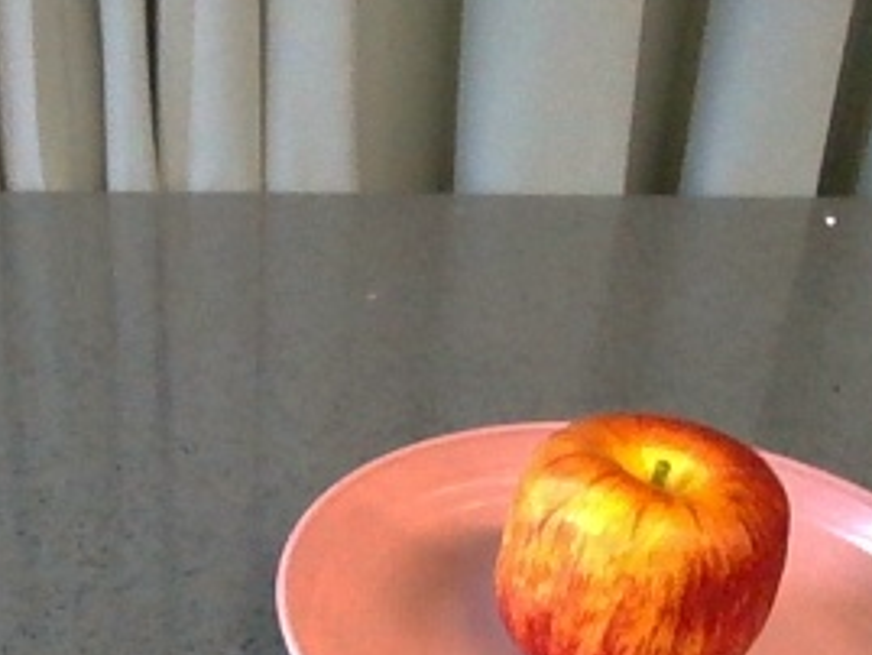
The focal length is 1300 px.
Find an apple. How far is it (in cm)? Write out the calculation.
Location: (640, 572)
Edges: (510, 514), (772, 601)
Size in the image = sqrt((772 - 510)^2 + (601 - 514)^2) = 276 px
Physical size ≈ 6.5 cm
Distance = focal length * physical size / size in the image = 1300 * 6.5 / 276 = 30.6 cm
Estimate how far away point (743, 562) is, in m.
0.30
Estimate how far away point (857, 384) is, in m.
0.52
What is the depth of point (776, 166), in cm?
71.3
